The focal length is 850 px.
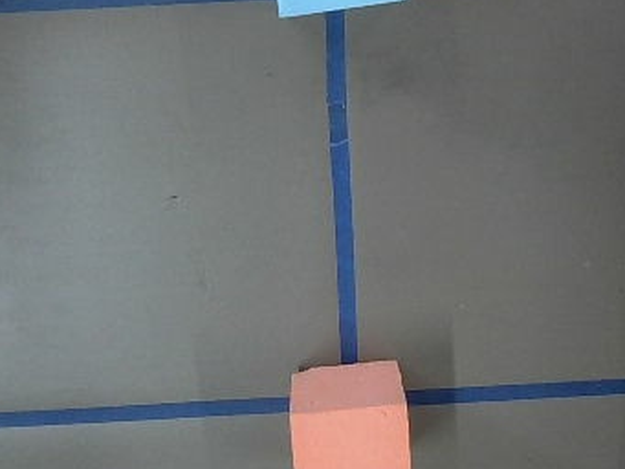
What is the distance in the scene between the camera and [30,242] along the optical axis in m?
0.483

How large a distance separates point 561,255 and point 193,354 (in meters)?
0.219

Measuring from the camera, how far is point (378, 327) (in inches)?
19.42

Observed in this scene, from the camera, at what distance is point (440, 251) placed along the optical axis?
481 mm

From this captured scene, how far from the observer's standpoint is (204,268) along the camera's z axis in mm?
485

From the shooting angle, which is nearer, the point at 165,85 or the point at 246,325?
the point at 165,85

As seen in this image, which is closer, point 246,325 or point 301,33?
point 301,33

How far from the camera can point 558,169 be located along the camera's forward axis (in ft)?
1.534

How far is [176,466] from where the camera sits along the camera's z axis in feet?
1.701

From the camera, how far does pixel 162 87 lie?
0.458 meters

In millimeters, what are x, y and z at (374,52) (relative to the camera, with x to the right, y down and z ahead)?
(33, -98, 452)

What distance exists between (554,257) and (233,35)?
217 millimetres

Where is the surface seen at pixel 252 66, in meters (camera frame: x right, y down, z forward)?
(-0.032, -0.090, 0.455)

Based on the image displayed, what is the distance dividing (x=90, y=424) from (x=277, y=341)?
12.2 centimetres

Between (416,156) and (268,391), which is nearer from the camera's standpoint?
(416,156)

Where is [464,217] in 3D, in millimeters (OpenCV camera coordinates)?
(85, -10, 475)

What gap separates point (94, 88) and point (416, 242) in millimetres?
196

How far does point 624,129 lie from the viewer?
46.1cm

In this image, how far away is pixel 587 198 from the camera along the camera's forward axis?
472 mm

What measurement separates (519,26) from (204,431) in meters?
0.294

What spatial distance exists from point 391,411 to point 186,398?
5.23 inches
